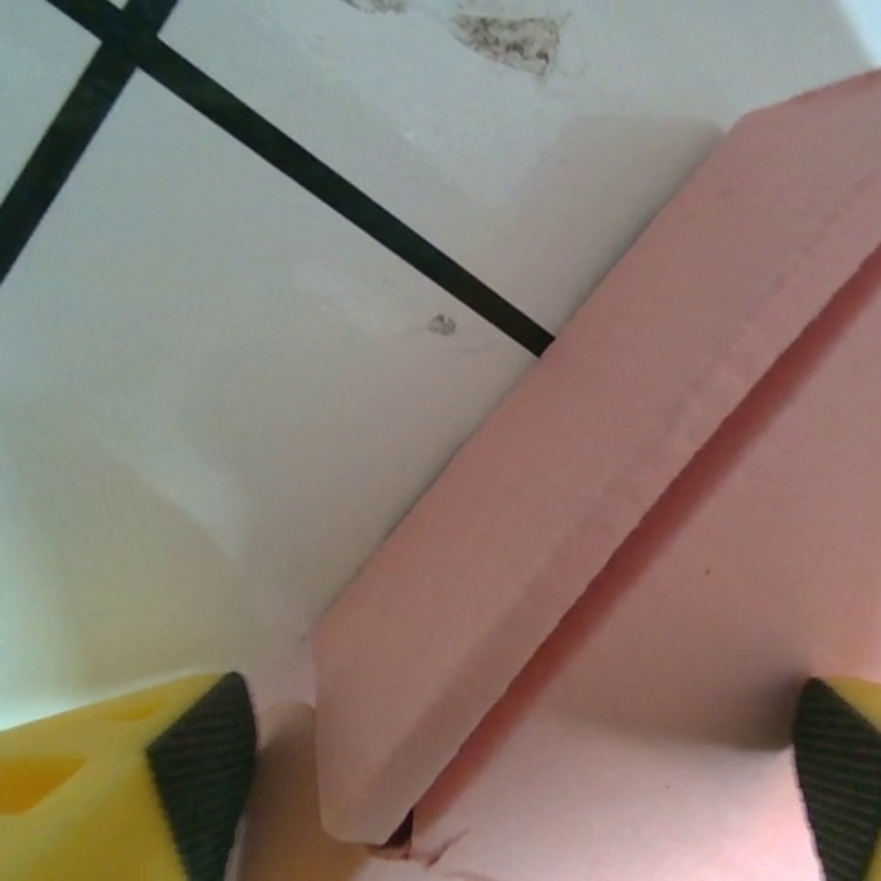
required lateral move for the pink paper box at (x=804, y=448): right
